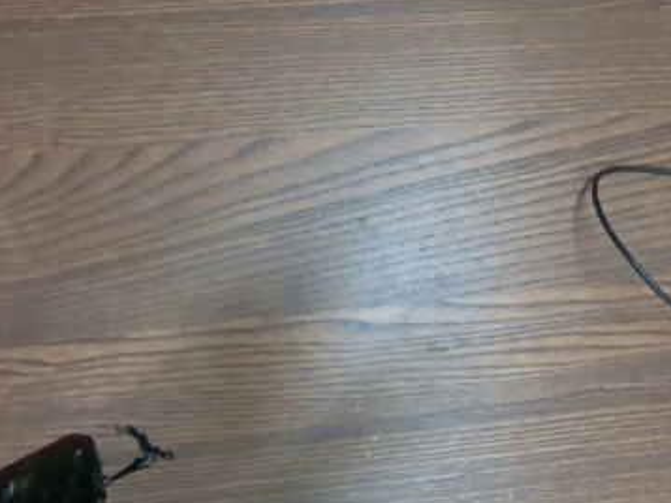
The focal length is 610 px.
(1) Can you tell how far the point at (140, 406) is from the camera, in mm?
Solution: 398
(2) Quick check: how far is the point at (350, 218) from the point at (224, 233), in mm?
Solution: 83
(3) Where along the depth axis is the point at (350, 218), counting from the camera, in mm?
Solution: 412
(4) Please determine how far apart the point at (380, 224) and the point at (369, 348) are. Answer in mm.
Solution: 83
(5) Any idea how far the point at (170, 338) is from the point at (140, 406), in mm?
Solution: 45
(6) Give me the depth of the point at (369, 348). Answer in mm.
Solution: 403
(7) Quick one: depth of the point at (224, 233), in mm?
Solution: 411
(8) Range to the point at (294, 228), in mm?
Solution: 411
